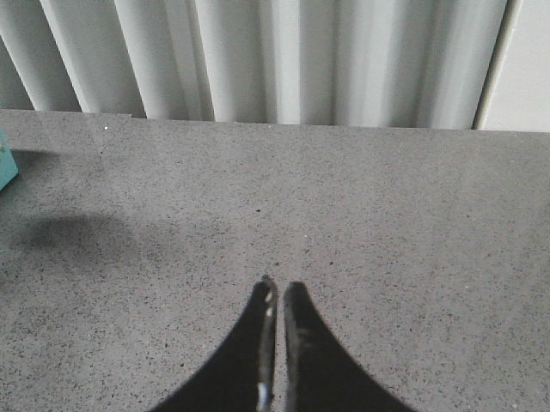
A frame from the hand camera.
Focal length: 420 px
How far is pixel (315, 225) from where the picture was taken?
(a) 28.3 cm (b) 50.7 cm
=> (b)
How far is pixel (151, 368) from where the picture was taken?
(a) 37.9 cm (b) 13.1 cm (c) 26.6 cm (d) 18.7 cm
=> (a)
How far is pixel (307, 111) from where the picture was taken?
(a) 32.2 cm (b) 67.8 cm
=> (b)
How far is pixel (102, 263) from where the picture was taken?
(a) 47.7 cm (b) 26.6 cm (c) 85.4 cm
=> (a)
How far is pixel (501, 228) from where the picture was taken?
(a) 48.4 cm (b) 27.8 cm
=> (a)
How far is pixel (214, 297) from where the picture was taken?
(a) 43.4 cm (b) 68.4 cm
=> (a)
